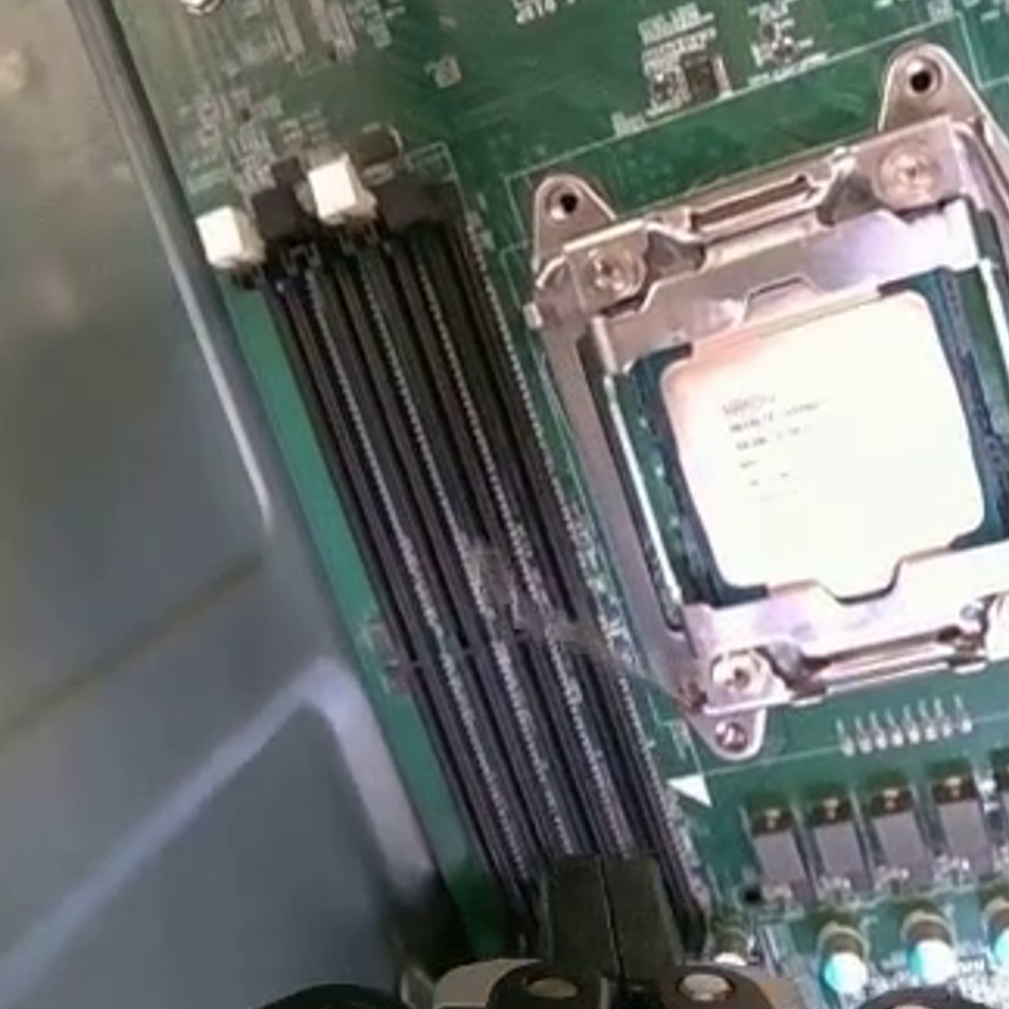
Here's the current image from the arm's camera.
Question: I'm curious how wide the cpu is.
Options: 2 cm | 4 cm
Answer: 4 cm

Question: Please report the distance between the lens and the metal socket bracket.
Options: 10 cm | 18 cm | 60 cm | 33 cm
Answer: 18 cm

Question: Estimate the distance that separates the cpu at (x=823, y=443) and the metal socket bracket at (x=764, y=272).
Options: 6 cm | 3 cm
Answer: 3 cm

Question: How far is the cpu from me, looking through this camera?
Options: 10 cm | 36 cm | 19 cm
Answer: 19 cm

